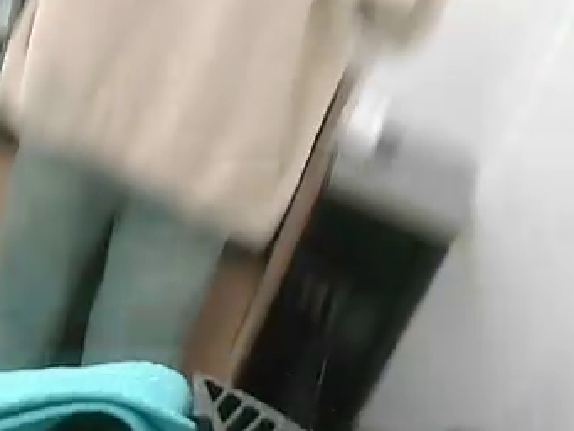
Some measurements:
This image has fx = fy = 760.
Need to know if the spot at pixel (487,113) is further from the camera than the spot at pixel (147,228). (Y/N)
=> Y.
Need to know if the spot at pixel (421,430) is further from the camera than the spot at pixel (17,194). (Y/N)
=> Y.
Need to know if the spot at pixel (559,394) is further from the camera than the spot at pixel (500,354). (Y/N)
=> N.
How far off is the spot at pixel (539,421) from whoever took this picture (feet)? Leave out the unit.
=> 4.9
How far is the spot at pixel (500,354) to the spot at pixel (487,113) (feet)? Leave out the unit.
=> 1.7
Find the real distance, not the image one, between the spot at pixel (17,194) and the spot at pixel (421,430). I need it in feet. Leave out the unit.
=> 3.9
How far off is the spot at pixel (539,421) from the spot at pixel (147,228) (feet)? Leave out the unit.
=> 3.0
